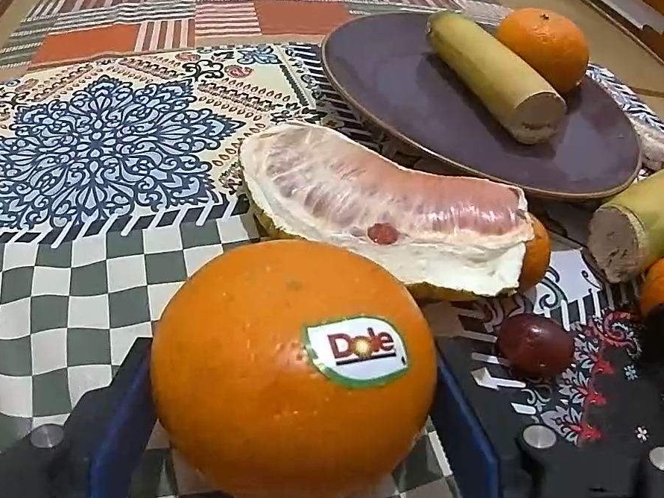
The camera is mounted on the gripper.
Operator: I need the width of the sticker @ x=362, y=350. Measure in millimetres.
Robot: It's about 13 mm across.
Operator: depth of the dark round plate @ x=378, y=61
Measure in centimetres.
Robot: The dark round plate @ x=378, y=61 sits about 25.4 cm away.
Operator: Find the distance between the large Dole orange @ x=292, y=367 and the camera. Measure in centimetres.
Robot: Close to 7.9 cm.
